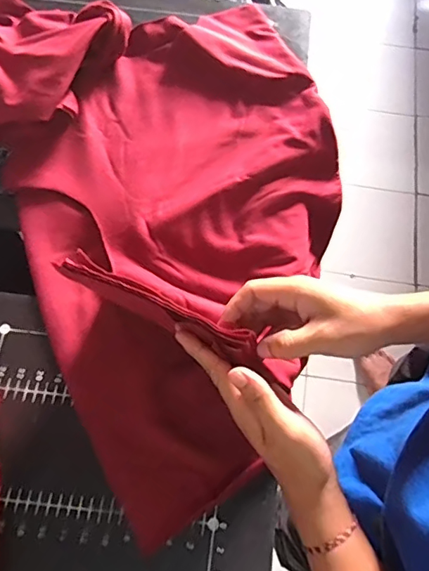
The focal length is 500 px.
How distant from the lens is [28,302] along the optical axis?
58.4 centimetres

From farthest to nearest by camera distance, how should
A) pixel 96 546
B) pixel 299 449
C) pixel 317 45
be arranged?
pixel 317 45 → pixel 96 546 → pixel 299 449

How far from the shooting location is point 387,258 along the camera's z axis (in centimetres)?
156.5

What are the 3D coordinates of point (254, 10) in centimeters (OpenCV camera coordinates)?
(5.8, -40.1, 67.8)

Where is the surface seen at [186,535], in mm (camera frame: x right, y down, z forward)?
(-25, 233, 515)

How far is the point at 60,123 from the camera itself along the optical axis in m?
0.624

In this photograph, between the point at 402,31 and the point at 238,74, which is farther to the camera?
the point at 402,31

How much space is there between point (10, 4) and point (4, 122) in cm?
19.8

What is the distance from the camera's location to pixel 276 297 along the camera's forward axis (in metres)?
0.409

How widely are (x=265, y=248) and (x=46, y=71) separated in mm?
344

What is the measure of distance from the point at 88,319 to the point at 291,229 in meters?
0.253

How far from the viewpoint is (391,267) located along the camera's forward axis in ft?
5.107

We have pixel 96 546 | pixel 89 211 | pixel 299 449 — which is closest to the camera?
pixel 299 449

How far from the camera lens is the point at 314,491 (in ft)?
1.265

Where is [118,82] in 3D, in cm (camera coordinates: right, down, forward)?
(-13.0, -27.9, 66.0)

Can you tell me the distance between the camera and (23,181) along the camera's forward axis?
61.8 centimetres

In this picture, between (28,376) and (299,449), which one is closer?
(299,449)

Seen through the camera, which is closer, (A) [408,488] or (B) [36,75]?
(A) [408,488]

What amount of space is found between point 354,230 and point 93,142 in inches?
44.45

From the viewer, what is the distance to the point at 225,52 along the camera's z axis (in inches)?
25.35

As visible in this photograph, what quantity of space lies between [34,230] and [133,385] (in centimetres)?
21.9

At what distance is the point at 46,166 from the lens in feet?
2.022

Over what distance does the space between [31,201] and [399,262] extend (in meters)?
1.256
